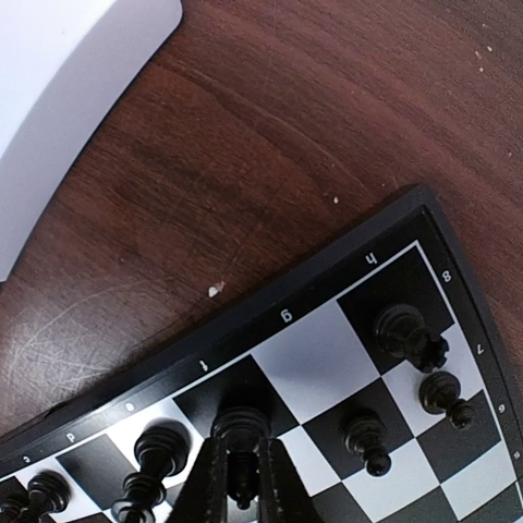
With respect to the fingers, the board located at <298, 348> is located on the right.
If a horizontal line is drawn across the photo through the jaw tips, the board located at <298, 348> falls above it.
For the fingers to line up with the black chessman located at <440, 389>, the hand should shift 0.066 m to the right.
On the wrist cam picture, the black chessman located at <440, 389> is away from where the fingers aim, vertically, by 0.005 m up.
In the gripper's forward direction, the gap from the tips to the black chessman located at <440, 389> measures 0.016 m.
